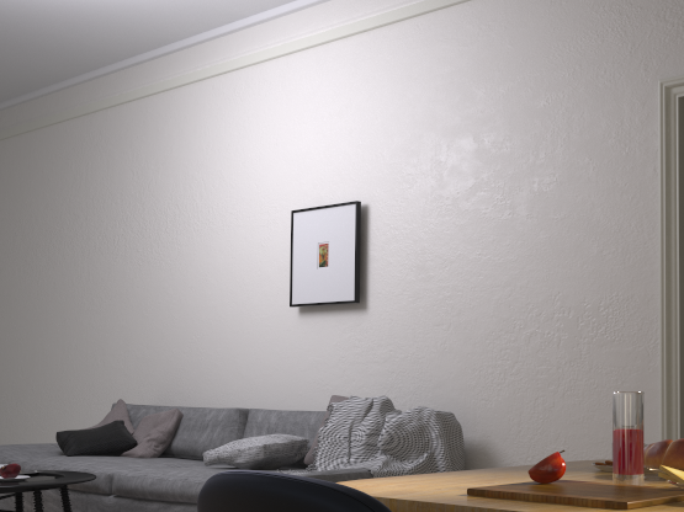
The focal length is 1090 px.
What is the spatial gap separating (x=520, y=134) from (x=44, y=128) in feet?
16.0

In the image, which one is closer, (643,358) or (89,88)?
(643,358)

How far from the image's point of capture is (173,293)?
759 centimetres

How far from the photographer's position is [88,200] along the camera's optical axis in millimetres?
8521

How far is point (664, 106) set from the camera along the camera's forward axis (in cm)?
479

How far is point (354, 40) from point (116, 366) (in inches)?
121

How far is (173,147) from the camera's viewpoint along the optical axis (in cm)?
774

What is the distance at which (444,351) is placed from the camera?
569 centimetres

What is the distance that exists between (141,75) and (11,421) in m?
3.06

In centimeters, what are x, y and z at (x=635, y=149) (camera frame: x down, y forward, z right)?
(-49, 492, 134)

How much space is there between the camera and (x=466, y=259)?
5.64 m

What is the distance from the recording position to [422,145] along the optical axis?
5.95 m

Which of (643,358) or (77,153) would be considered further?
(77,153)

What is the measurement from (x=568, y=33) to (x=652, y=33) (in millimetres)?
485

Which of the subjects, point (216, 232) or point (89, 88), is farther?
point (89, 88)

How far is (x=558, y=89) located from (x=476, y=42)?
637 millimetres

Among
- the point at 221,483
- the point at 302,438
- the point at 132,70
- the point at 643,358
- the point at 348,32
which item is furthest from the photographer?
the point at 132,70

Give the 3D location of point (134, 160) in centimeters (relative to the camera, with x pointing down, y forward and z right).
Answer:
(-67, 809, -145)

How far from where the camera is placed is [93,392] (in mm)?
8247

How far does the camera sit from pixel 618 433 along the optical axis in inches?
60.9

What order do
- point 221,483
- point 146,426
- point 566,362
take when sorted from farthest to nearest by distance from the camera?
point 146,426, point 566,362, point 221,483

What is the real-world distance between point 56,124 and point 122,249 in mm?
1455

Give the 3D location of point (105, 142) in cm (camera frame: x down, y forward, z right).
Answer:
(-83, 840, -172)
